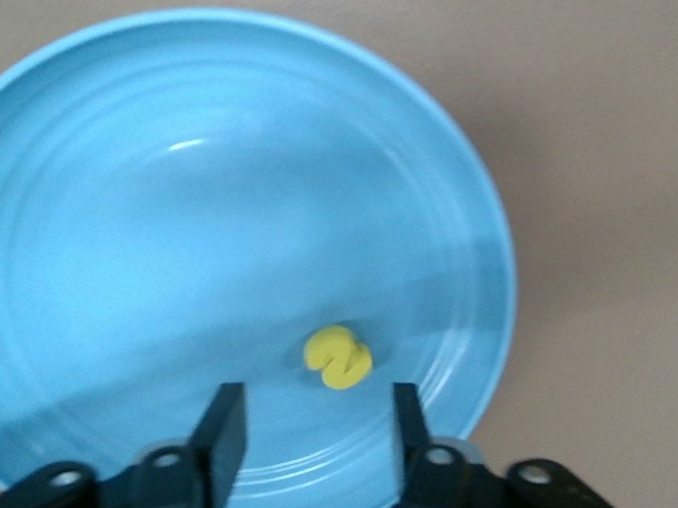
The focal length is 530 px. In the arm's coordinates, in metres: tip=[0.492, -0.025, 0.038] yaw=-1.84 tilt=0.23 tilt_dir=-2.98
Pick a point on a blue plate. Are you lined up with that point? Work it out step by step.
Blue plate: pixel (114, 220)
Where the gripper would land: (314, 358)
Offset right in the picture ≈ -0.065 m
Offset up in the picture ≈ 0.053 m
Picture right, in the arm's axes = (cos(yaw), sin(yaw)) = (cos(-1.84), sin(-1.84)) = (-0.266, -0.964)
Picture up, in the arm's axes = (-sin(yaw), cos(yaw)) = (0.964, -0.266)
Move = offset right × picture right + offset up × picture up = -0.065 × (-0.266, -0.964) + 0.053 × (0.964, -0.266) = (0.068, 0.049) m
New position = tip + move = (0.492, -0.025) + (0.068, 0.049) = (0.560, 0.024) m
Length of the move = √(0.068² + 0.049²) = 0.084 m
Lined up (within 0.02 m)? 0.084 ≥ 0.02, so no
